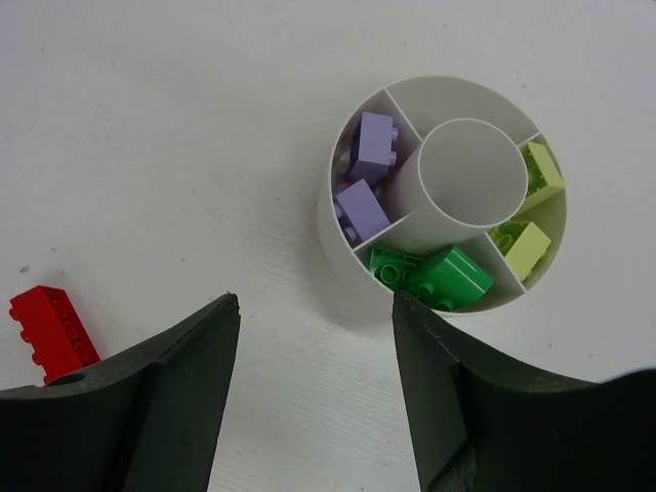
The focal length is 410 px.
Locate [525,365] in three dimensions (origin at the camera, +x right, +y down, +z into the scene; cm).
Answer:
(3.9, 2.3, 8.0)

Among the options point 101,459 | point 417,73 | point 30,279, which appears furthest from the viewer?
point 417,73

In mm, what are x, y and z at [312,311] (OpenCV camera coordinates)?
(-13, 46, 303)

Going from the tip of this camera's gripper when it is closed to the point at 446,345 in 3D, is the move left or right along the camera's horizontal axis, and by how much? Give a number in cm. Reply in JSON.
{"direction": "right", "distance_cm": 3.2}

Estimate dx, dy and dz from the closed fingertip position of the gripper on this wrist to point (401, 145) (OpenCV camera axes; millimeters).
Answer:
(49, -83, 98)

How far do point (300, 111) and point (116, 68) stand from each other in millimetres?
150

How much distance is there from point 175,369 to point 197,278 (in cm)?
21.7

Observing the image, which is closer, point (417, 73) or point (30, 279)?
point (30, 279)

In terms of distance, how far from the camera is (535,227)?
9.35 inches

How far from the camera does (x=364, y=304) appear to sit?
30.9cm

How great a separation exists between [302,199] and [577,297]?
0.244m

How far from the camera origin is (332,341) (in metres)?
0.301

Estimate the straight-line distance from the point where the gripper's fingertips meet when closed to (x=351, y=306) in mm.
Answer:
162

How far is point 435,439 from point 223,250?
0.238 m

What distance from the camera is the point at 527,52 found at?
0.382 m

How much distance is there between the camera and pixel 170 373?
0.086 m

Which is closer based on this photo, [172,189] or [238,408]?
[238,408]

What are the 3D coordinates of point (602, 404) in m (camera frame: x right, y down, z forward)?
(0.027, 0.015, 0.040)

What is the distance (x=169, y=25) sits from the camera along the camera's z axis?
0.333 m

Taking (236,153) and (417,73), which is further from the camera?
(417,73)

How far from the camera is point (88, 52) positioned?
31.8 centimetres

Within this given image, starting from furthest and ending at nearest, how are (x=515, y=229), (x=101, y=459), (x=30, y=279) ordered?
1. (x=30, y=279)
2. (x=515, y=229)
3. (x=101, y=459)

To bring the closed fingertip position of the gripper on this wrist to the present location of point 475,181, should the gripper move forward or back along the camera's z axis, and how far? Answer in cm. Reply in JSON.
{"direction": "forward", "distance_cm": 9.0}

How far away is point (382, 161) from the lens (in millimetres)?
235

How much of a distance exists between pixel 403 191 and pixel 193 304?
0.170m

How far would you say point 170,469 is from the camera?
0.085m

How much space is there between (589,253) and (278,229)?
0.268m
